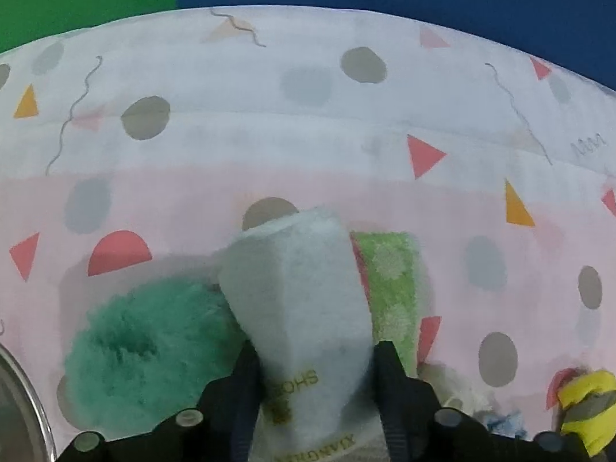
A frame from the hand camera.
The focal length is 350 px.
Prompt: From the viewpoint of the camera, is the green spotted cloth @ (394,284) to the right or left of the fuzzy teal cloth @ (144,347)?
Response: right

Prompt: If the gripper fingers can only open to 7cm, is the white towel @ (302,307) narrow enough to fit between them? Yes or no?
Response: Yes

Prompt: Someone wants to drag the white towel @ (302,307) to the fuzzy teal cloth @ (144,347). Do they drag it right or left in the picture?
Response: left

